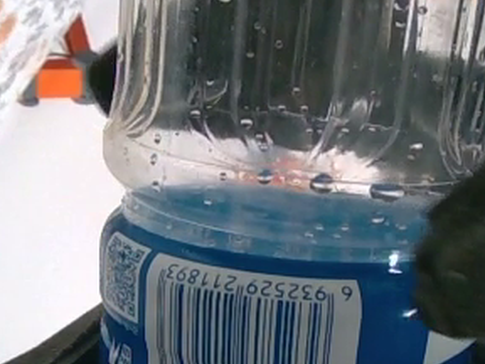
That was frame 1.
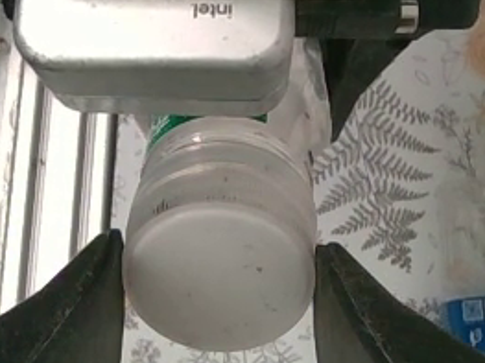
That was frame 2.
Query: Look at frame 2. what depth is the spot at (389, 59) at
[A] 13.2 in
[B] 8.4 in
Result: [B]
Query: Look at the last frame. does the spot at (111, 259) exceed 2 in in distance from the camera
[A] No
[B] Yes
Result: [B]
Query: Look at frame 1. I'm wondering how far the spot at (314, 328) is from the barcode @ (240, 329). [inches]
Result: 0.4 in
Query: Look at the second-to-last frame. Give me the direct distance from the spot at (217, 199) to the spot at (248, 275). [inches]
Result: 0.5 in
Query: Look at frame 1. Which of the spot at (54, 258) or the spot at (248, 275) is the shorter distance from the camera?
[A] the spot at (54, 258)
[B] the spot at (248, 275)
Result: [B]
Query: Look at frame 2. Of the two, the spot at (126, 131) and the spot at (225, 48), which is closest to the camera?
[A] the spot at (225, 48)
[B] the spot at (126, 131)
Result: [A]
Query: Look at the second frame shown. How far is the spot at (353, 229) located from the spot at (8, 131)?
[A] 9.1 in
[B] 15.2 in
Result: [A]
